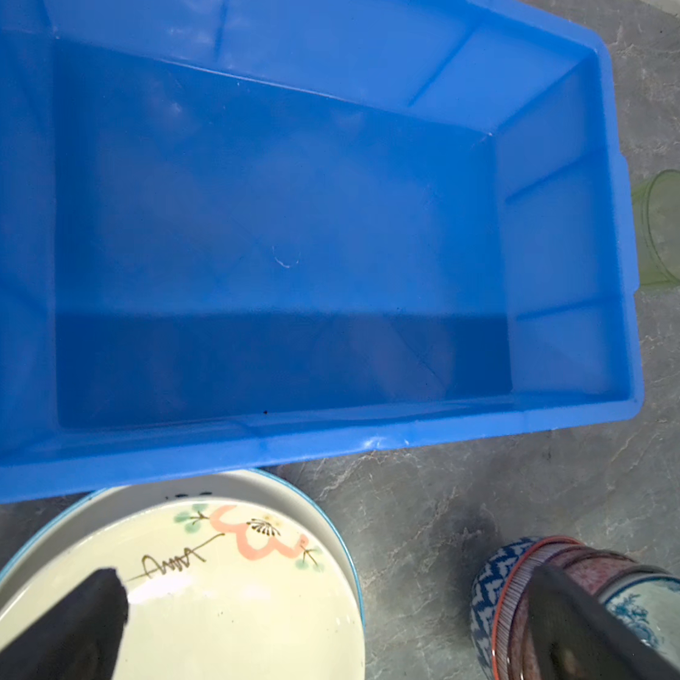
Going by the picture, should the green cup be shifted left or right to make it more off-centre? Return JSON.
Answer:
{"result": "right"}
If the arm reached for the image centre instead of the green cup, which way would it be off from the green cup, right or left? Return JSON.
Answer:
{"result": "left"}
